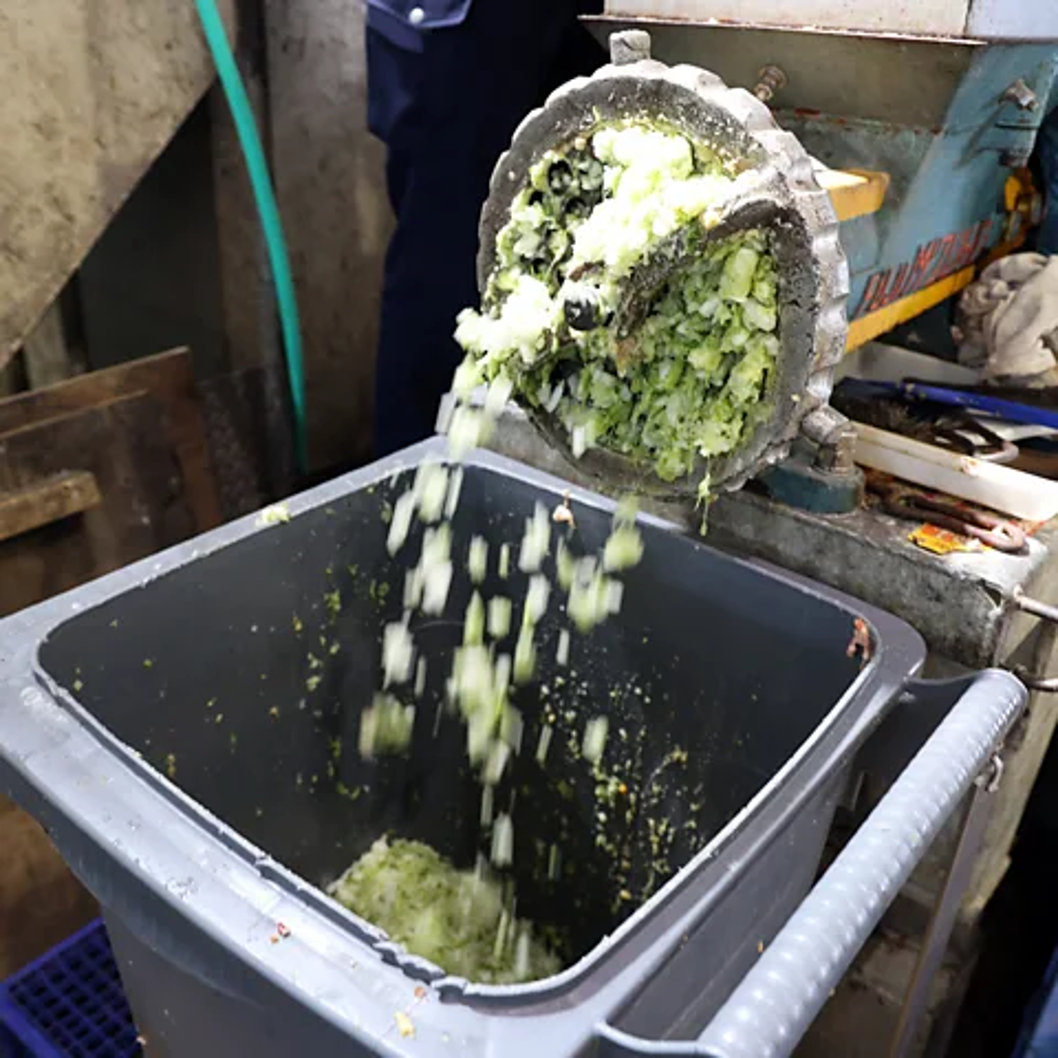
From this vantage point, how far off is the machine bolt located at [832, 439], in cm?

90.7 centimeters.

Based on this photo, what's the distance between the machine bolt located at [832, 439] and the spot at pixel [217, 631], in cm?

40.8 centimeters.

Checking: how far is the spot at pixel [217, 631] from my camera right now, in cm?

101.6 centimeters.

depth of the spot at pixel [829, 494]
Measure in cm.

97.0 centimeters.

